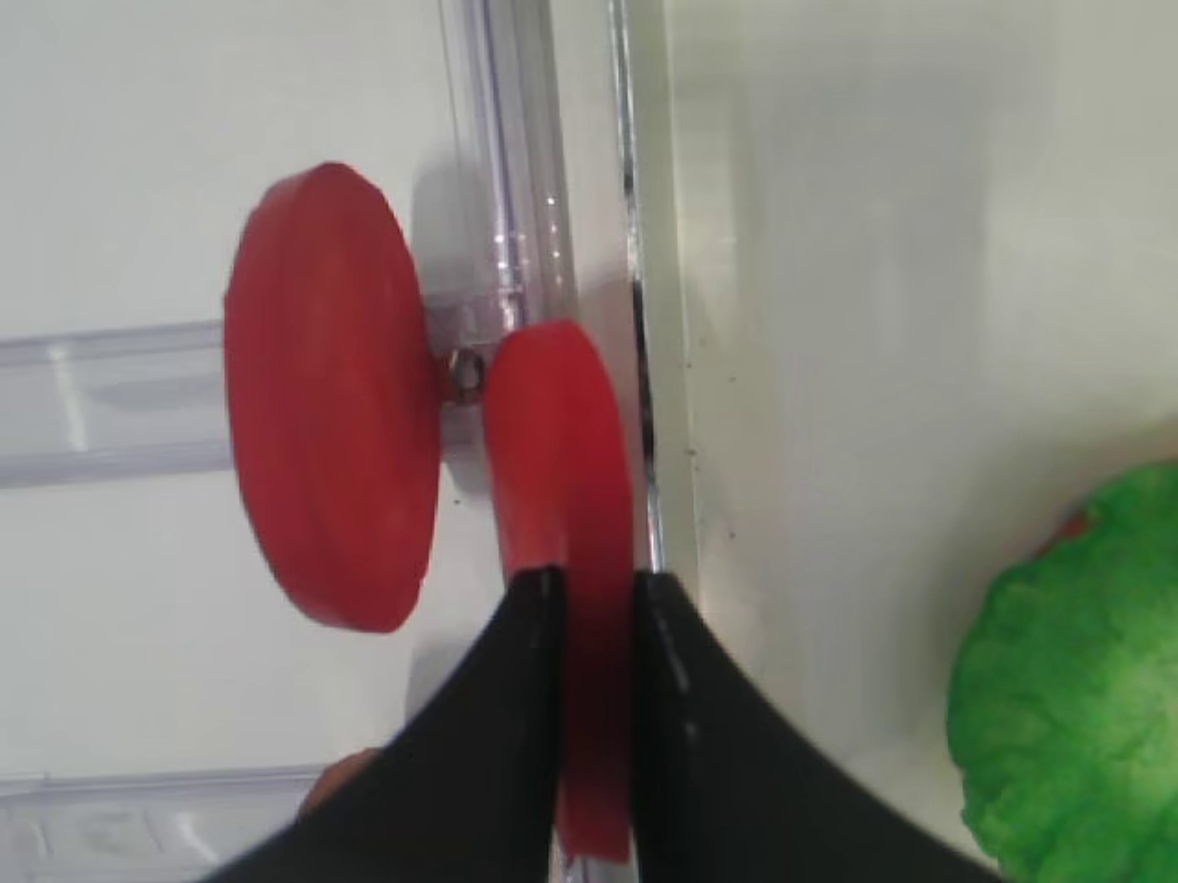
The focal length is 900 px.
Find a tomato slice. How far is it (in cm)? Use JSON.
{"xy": [328, 363], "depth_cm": 13.2}
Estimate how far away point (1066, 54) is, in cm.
17.8
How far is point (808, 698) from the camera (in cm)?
21.7
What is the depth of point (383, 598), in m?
0.147
